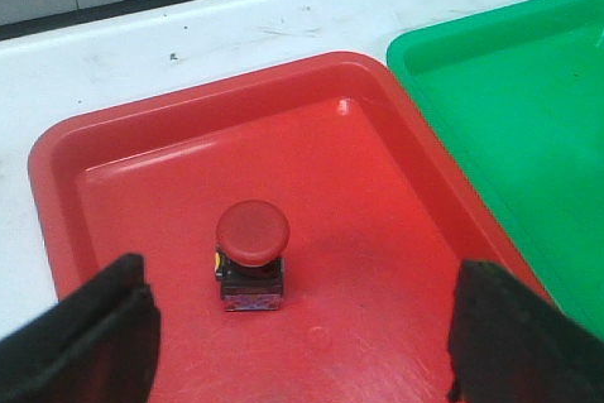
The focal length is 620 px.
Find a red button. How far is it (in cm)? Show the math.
Location: (252, 230)
Opposite edges: (216, 233), (288, 233)
Size in the image = 288 - 216 = 72 px
Physical size ≈ 3.7 cm
Distance from the camera = focal length × physical size / size in the image = 620 × 3.7 / 72 = 31.9 cm
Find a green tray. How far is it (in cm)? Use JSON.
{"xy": [571, 104], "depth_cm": 50.8}
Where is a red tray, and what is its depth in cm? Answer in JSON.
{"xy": [319, 392], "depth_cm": 35.1}
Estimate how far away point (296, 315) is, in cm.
37.8
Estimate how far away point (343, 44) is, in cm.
53.0
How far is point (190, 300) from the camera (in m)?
0.377
